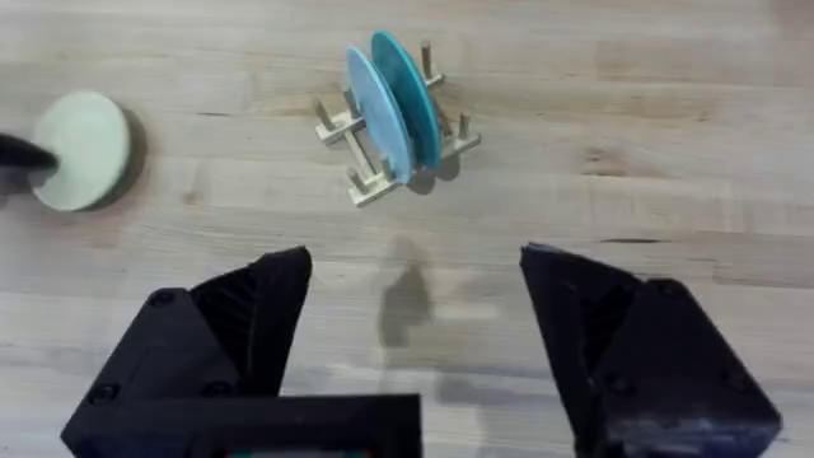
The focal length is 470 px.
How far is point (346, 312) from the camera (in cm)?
41.1
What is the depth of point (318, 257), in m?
0.42
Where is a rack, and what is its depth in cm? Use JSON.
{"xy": [364, 154], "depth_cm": 42.9}
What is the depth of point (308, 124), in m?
0.44
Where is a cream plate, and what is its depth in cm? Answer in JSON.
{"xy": [83, 146], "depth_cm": 45.0}
